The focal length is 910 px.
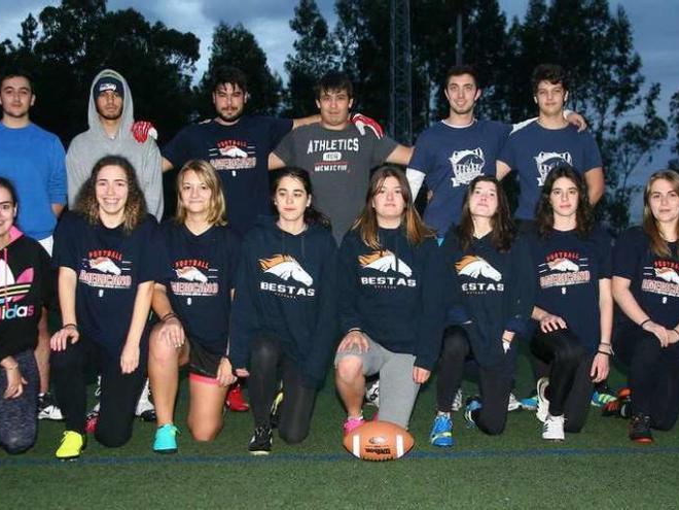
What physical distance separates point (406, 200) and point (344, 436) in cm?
138

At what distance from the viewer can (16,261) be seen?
16.6ft

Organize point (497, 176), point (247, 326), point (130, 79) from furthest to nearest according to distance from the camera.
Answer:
1. point (130, 79)
2. point (497, 176)
3. point (247, 326)

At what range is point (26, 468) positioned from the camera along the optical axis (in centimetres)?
451

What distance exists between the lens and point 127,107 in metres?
6.08

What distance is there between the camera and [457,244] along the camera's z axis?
5376 millimetres

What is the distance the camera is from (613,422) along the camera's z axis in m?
5.66

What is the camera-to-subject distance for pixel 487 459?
4.66 m

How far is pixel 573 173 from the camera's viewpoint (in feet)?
17.9

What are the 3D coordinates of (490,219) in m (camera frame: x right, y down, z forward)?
(0.89, -0.21, 5.37)

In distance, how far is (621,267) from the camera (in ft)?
17.9

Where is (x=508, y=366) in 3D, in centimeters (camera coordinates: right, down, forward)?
(96, 63, 519)

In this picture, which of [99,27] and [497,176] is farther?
[99,27]

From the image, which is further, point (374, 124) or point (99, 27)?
point (99, 27)

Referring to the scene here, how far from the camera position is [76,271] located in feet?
16.7

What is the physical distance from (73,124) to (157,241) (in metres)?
31.3

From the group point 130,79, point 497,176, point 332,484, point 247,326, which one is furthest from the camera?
point 130,79

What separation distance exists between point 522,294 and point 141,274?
7.05 feet

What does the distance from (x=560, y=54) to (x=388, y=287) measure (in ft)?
123

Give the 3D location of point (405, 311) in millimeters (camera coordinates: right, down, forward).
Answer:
(374, 319, 5147)

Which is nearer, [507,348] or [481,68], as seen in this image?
[507,348]

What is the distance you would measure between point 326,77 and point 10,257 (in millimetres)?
2400

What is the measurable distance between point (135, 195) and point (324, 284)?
118cm
